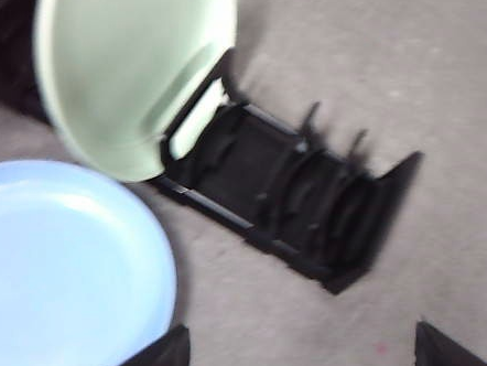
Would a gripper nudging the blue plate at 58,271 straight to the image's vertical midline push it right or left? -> right
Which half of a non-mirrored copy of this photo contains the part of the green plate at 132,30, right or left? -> left
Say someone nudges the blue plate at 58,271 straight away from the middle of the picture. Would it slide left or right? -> left
